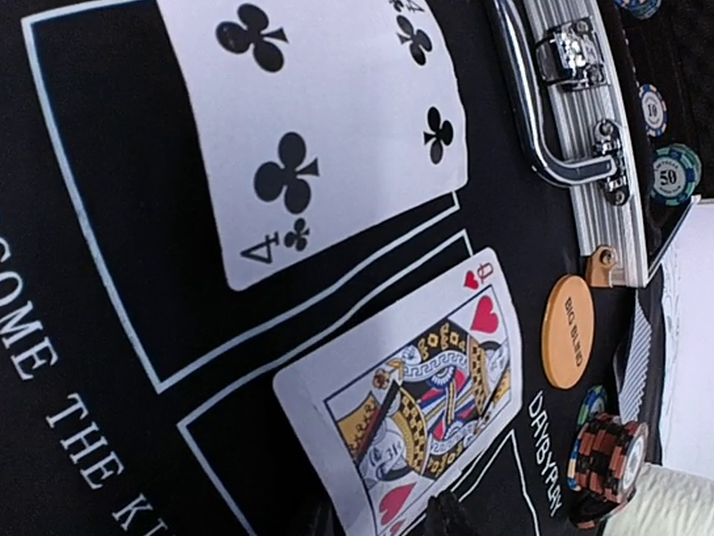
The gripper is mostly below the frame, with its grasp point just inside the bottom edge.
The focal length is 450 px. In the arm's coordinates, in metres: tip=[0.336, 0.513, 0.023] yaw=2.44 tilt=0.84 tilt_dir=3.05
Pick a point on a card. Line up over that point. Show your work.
Card: pixel (398, 402)
Spot straight below the gripper: (367, 504)
Gap right in the image ≈ 0.012 m
Gap up in the image ≈ 0.023 m
Image right, in the arm's axes = (cos(yaw), sin(yaw)) = (cos(2.44), sin(2.44)) = (-0.764, 0.645)
Image up, in the arm's axes = (-sin(yaw), cos(yaw)) = (-0.645, -0.764)
Move = gap right × image right + gap up × image up = 0.012 × (-0.764, 0.645) + 0.023 × (-0.645, -0.764) = (-0.024, -0.010) m
Goal = tip + move = (0.336, 0.513) + (-0.024, -0.010) = (0.312, 0.503) m
Length of the move = √((-0.024)² + (-0.010)²) = 0.026 m
Lined up to begin with (within 0.02 m)? 0.026 ≥ 0.02, so no
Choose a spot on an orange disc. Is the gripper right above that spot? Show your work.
Orange disc: pixel (570, 310)
Spot straight below the gripper: (367, 504)
Gap right in the image ≈ 0.116 m
Gap up in the image ≈ 0.038 m
Image right, in the arm's axes = (cos(yaw), sin(yaw)) = (cos(2.44), sin(2.44)) = (-0.764, 0.645)
Image up, in the arm's axes = (-sin(yaw), cos(yaw)) = (-0.645, -0.764)
Move = gap right × image right + gap up × image up = 0.116 × (-0.764, 0.645) + 0.038 × (-0.645, -0.764) = (-0.113, 0.046) m
Goal = tip + move = (0.336, 0.513) + (-0.113, 0.046) = (0.223, 0.559) m
Length of the move = √((-0.113)² + 0.046²) = 0.122 m
Lined up (within 0.02 m)? 0.122 ≥ 0.02, so no
